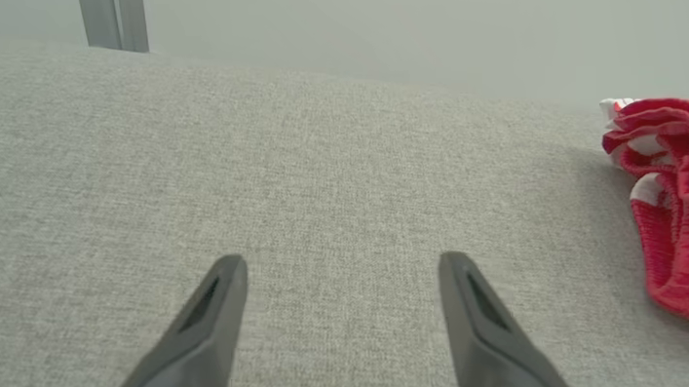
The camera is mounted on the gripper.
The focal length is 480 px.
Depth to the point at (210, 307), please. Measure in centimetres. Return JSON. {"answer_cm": 8.8}
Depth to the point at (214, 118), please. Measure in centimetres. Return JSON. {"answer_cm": 24.8}
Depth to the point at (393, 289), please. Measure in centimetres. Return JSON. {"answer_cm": 17.0}
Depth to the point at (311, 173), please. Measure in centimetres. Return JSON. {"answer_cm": 21.9}
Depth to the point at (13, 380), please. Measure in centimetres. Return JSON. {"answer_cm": 12.0}
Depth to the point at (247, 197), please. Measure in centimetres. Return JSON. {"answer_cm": 19.7}
